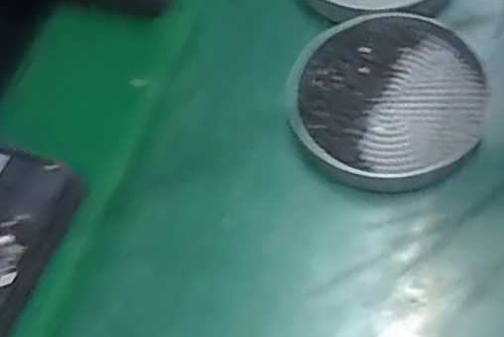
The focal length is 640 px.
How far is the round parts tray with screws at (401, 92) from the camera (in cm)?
38.5
